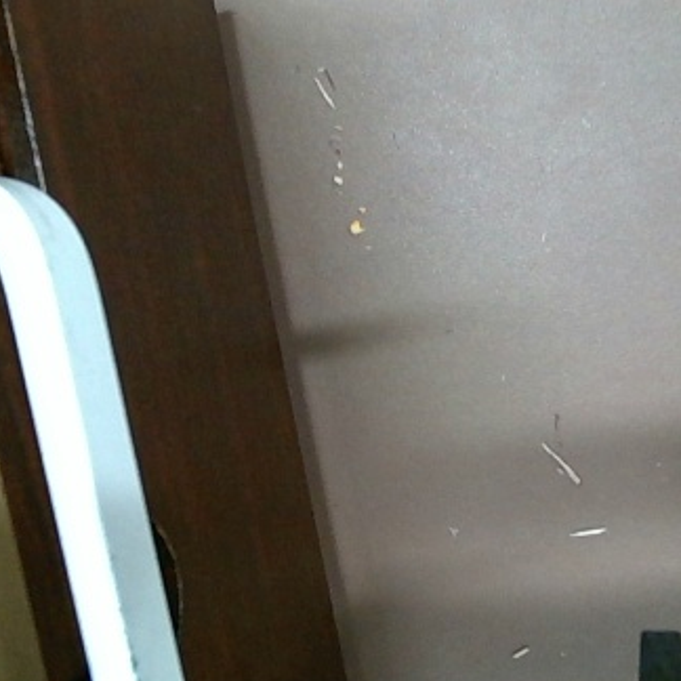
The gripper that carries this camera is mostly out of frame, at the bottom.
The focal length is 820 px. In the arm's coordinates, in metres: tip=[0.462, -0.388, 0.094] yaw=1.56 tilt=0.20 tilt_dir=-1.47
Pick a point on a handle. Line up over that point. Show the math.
Handle: at (68, 461)
Where the gripper would land: (484, 500)
Offset right in the picture ≈ -0.036 m
Offset up in the picture ≈ 0.051 m
Picture right, in the arm's axes = (cos(yaw), sin(yaw)) = (cos(1.56), sin(1.56)) = (0.011, 1.000)
Picture up, in the arm's axes = (-sin(yaw), cos(yaw)) = (-1.000, 0.011)
Move = offset right × picture right + offset up × picture up = -0.036 × (0.011, 1.000) + 0.051 × (-1.000, 0.011) = (-0.051, -0.035) m
Target = tip + move = (0.462, -0.388) + (-0.051, -0.035) = (0.411, -0.423) m
Length of the move = √((-0.051)² + (-0.035)²) = 0.062 m
Lined up before moving (within 0.02 m)? 0.062 ≥ 0.02, so no
